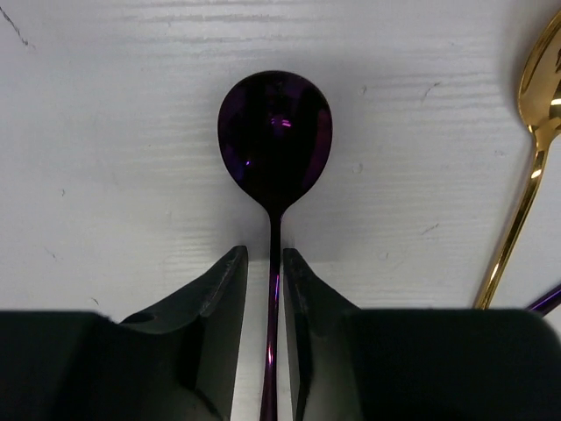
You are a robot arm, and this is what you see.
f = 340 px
Depth of the dark purple spoon at (274, 132) from the viewer? Answer in a sentence.
The dark purple spoon at (274, 132) lies at roughly 117 mm from the camera.
Can you tell if point (136, 124) is more than 200 mm away from the camera? Write 1 for yes and 0 for no.
0
depth from camera for point (234, 300)
Answer in a sentence.
Looking through the camera, point (234, 300) is about 108 mm away.
What distance is there between point (363, 167) and the dark purple spoon at (274, 132)? Answer in a sentence.
The straight-line distance between point (363, 167) and the dark purple spoon at (274, 132) is 39 mm.
Tell me how far into the scene point (17, 192) sits, measured from the camera. Answer in a sentence.
From the lens, point (17, 192) is about 138 mm away.
How far apart are point (53, 282) and point (136, 124) in real space, point to point? Answer in a sentence.
The 3D distance between point (53, 282) and point (136, 124) comes to 86 mm.
Report the depth value at point (360, 207). Answer in a sentence.
Point (360, 207) appears at a camera distance of 140 mm.
Point (53, 282) and point (394, 89): which of them is farther from the lens? Answer in a sentence.
Between point (394, 89) and point (53, 282), the one that lies farther from the camera is point (53, 282).
